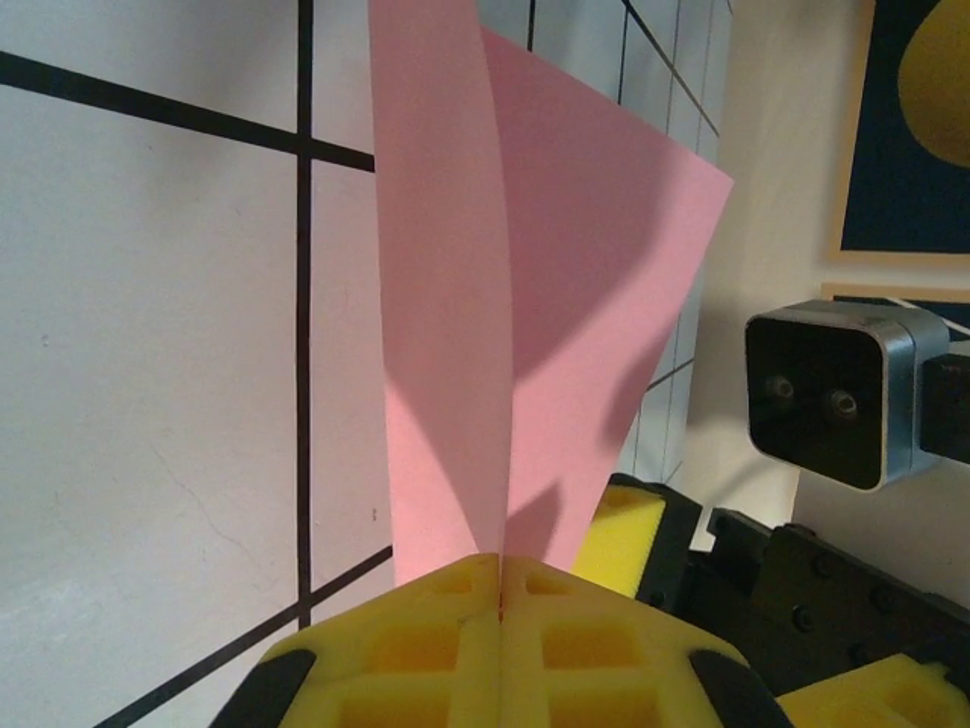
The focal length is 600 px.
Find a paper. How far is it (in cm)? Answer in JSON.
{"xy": [547, 223], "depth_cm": 10.6}
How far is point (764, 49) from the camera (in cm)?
55.9
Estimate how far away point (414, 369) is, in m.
0.119
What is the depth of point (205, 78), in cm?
9.8
